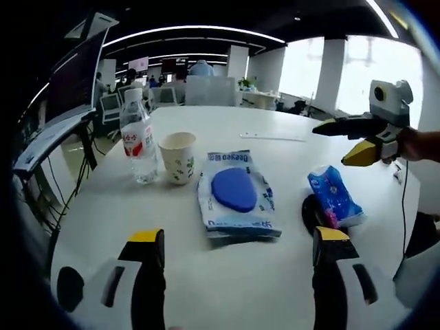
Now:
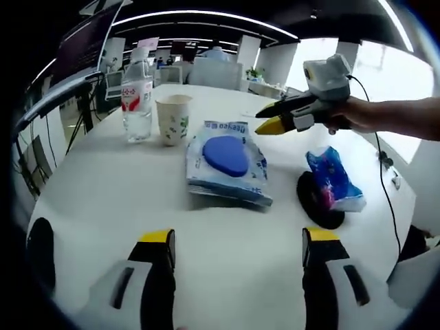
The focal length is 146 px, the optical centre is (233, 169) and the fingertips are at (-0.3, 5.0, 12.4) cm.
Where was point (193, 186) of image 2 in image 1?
[210, 232]
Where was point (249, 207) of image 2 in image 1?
[260, 239]
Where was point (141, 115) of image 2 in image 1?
[146, 158]
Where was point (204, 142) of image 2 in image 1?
[211, 178]
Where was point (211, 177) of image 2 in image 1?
[224, 218]
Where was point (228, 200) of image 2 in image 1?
[241, 238]
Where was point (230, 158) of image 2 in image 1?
[239, 193]
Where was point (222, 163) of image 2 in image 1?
[232, 200]
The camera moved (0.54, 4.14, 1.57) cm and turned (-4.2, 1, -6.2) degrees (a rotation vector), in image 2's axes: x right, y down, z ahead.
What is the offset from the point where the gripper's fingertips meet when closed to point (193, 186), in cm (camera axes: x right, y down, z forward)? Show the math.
Same point in image 1: (210, 232)
Lens distortion: too large to triangulate
Depth ~ 14.8 cm
Right of the camera ~ -4.3 cm
Down from the camera ~ 1.7 cm
From the fingertips = (right, down, depth) - fingertips = (-4.3, 1.7, 14.8) - (-0.3, 5.0, 12.4) = (-4.0, -3.3, 2.4) cm
Would closing now pinch that exact spot? no
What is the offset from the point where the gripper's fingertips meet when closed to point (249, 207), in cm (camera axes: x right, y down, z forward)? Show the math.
Same point in image 1: (260, 239)
Lens distortion: too large to triangulate
Depth ~ 17.6 cm
Right of the camera = (x - centre x) * depth / focal length = (249 - 233) * 17.6 / 146 = 1.9 cm
Down from the camera = (y - centre y) * depth / focal length = (207 - 169) * 17.6 / 146 = 4.6 cm
From the fingertips = (right, down, depth) - fingertips = (1.9, 4.6, 17.6) - (-0.3, 5.0, 12.4) = (2.2, -0.4, 5.2) cm
Would closing now pinch that exact spot? no
